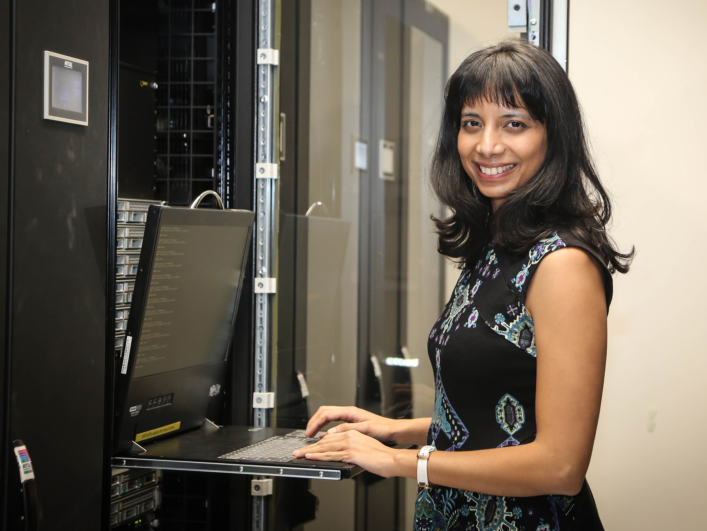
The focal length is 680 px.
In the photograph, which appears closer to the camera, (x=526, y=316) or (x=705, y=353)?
(x=526, y=316)

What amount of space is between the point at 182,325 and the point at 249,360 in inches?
15.7

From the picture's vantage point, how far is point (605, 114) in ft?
6.32

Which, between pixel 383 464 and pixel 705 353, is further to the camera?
pixel 705 353

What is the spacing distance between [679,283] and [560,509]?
0.95 metres

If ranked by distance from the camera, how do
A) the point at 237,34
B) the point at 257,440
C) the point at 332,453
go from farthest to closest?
the point at 237,34 > the point at 257,440 > the point at 332,453

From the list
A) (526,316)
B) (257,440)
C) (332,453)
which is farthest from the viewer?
(257,440)

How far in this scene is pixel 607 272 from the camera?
116 cm

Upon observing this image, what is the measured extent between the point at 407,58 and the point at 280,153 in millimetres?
591

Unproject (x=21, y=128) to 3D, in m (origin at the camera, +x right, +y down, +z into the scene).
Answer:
(-0.64, -0.26, 1.31)

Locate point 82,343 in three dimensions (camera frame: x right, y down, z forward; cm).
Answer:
(-58, 17, 146)

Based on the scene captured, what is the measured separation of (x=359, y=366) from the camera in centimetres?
227

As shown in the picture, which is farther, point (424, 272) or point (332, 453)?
point (424, 272)

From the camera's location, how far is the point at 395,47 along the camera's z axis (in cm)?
230

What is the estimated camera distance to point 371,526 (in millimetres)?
2189

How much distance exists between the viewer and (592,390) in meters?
1.10

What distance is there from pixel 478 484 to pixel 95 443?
33.5 inches

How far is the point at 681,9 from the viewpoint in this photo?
1860 mm

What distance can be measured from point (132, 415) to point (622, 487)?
1.36 m

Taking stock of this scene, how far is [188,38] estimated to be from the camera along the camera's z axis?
205 centimetres

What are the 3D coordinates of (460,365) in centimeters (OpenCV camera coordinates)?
(20, 18, 125)

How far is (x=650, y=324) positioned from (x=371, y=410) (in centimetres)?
90

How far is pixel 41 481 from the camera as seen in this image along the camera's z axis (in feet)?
4.51
